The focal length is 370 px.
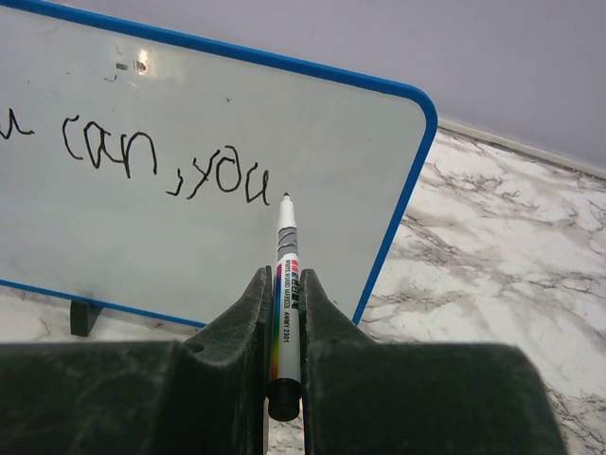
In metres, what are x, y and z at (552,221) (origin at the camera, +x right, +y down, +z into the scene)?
(0.316, -0.011, 0.471)

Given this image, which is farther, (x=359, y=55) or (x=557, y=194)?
(x=359, y=55)

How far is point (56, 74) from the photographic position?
0.197 meters

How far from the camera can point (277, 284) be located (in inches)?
5.37

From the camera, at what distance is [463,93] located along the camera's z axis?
1.821 ft

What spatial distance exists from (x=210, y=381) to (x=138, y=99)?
19.5cm

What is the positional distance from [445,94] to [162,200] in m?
0.486

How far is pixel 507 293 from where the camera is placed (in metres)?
0.389

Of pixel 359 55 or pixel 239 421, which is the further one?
pixel 359 55

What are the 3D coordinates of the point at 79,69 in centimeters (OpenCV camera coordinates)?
(-12.0, -8.5, 19.5)

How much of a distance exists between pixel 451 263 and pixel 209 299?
26.1 centimetres

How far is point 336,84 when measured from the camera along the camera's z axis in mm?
186

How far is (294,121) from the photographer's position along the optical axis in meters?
0.199

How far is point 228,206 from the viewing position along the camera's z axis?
9.15 inches

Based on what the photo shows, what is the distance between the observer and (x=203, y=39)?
7.18 inches

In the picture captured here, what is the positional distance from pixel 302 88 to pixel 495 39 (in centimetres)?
43.5

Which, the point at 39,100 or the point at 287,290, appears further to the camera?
the point at 39,100
